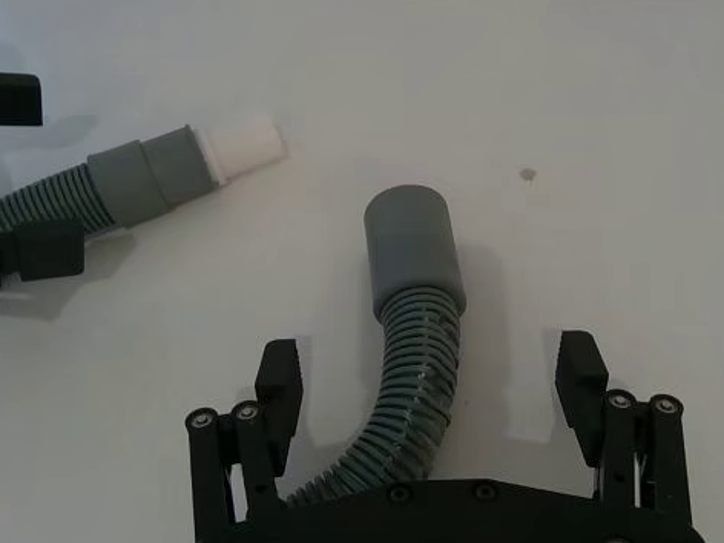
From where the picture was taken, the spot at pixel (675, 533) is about 100 mm away.
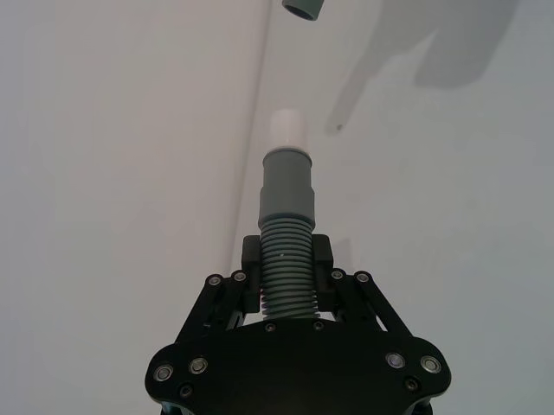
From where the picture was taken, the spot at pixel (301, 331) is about 97 mm away.
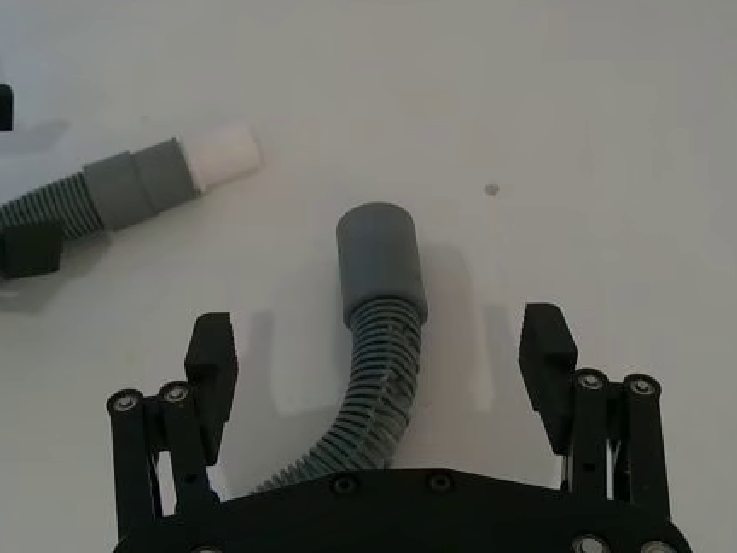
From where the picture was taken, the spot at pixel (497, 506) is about 111 mm away.
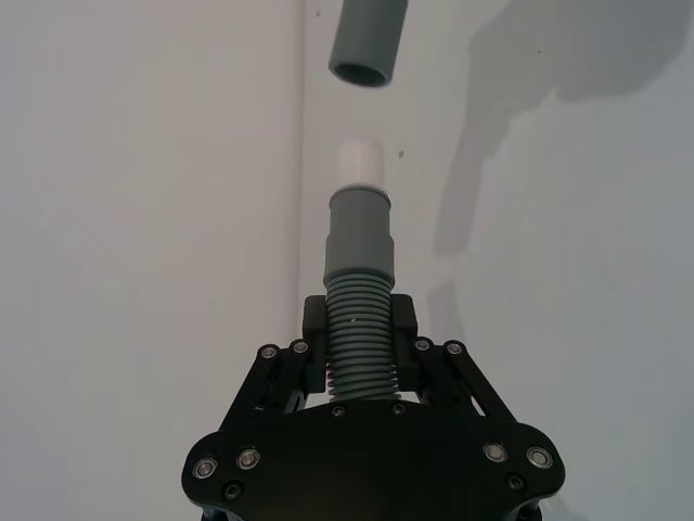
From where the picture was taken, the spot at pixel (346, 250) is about 146 mm away.
